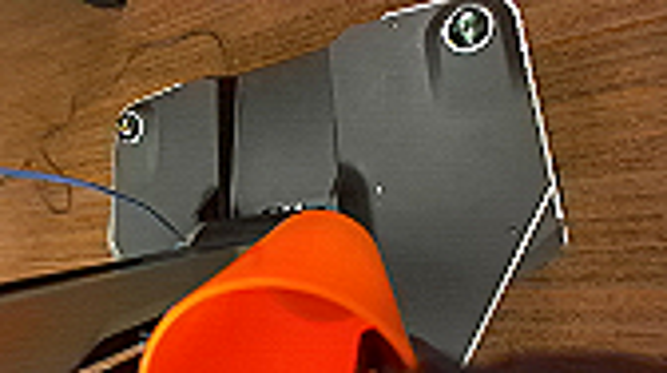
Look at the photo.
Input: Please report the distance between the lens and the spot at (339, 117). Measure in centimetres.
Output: 46.5 cm.
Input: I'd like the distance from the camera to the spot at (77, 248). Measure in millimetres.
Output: 1009 mm.
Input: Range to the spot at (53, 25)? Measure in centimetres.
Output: 103.1 cm.
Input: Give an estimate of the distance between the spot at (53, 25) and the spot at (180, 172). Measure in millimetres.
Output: 852 mm.
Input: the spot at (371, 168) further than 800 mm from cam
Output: No.
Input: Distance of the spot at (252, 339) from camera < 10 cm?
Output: No.
